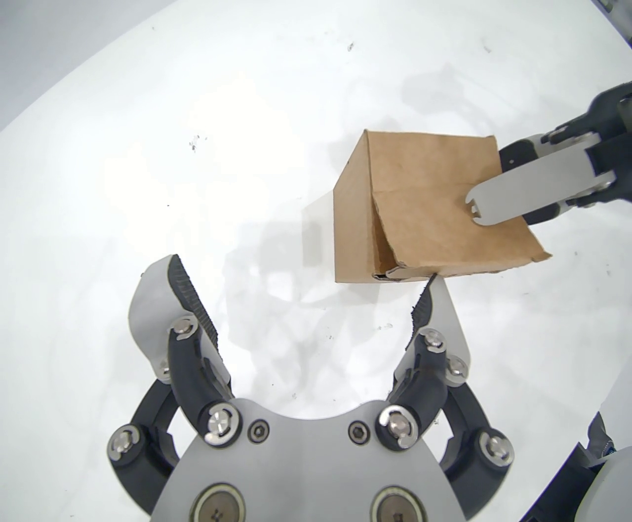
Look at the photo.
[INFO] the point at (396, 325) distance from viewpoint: 20 cm
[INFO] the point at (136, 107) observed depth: 19 cm
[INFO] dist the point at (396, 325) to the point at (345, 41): 27 cm
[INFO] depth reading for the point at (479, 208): 11 cm
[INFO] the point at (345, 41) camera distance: 22 cm
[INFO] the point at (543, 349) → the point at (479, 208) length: 20 cm
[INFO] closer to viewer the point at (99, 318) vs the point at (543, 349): the point at (99, 318)
